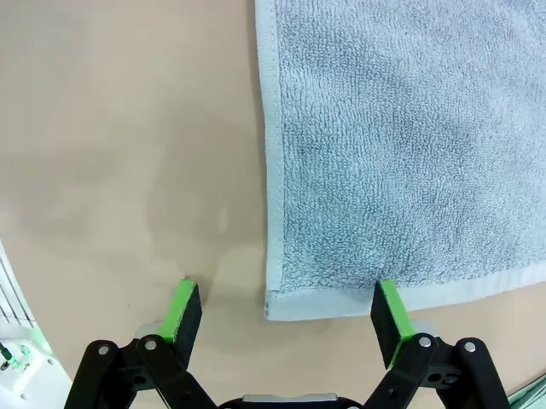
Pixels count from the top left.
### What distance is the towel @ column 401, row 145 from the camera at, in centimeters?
12.8cm

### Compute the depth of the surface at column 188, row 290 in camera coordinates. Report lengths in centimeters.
12.6cm

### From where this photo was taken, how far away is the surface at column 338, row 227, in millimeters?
138mm

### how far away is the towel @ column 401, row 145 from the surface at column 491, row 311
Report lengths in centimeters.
14.5cm

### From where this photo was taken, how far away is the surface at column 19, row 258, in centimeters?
13.7cm

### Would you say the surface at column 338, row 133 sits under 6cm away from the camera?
no

